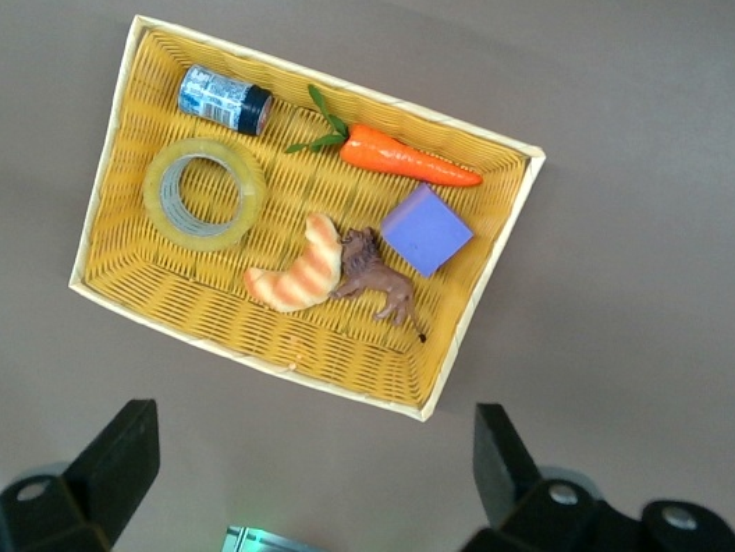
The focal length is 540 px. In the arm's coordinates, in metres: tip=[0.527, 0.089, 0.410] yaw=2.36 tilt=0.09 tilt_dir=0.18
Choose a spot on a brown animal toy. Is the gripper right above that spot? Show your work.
Brown animal toy: pixel (364, 269)
Going straight down, the gripper lands at: (363, 201)
Offset right in the picture ≈ 0.000 m
Offset up in the picture ≈ -0.067 m
Picture right, in the arm's axes = (cos(yaw), sin(yaw)) = (cos(2.36), sin(2.36)) = (-0.710, 0.704)
Picture up, in the arm's axes = (-sin(yaw), cos(yaw)) = (-0.704, -0.710)
Move = offset right × picture right + offset up × picture up = 0.000 × (-0.710, 0.704) + (-0.067) × (-0.704, -0.710) = (0.047, 0.048) m
Target = tip + move = (0.527, 0.089) + (0.047, 0.048) = (0.574, 0.137) m
Length of the move = √(0.047² + 0.048²) = 0.067 m
Lined up (within 0.02 m)? 0.067 ≥ 0.02, so no
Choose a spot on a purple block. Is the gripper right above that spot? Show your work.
Purple block: pixel (423, 227)
Going straight down, the gripper lands at: (363, 201)
Offset right in the picture ≈ 0.059 m
Offset up in the picture ≈ -0.018 m
Picture right, in the arm's axes = (cos(yaw), sin(yaw)) = (cos(2.36), sin(2.36)) = (-0.710, 0.704)
Picture up, in the arm's axes = (-sin(yaw), cos(yaw)) = (-0.704, -0.710)
Move = offset right × picture right + offset up × picture up = 0.059 × (-0.710, 0.704) + (-0.018) × (-0.704, -0.710) = (-0.029, 0.054) m
Target = tip + move = (0.527, 0.089) + (-0.029, 0.054) = (0.498, 0.143) m
Length of the move = √((-0.029)² + 0.054²) = 0.061 m
Lined up (within 0.02 m)? 0.061 ≥ 0.02, so no
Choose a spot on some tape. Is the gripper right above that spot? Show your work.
Tape: pixel (173, 218)
Going straight down, the gripper lands at: (363, 201)
Offset right in the picture ≈ -0.192 m
Offset up in the picture ≈ -0.011 m
Picture right, in the arm's axes = (cos(yaw), sin(yaw)) = (cos(2.36), sin(2.36)) = (-0.710, 0.704)
Picture up, in the arm's axes = (-sin(yaw), cos(yaw)) = (-0.704, -0.710)
Move = offset right × picture right + offset up × picture up = -0.192 × (-0.710, 0.704) + (-0.011) × (-0.704, -0.710) = (0.144, -0.127) m
Target = tip + move = (0.527, 0.089) + (0.144, -0.127) = (0.671, -0.038) m
Length of the move = √(0.144² + (-0.127)²) = 0.192 m
Lined up (within 0.02 m)? 0.192 ≥ 0.02, so no
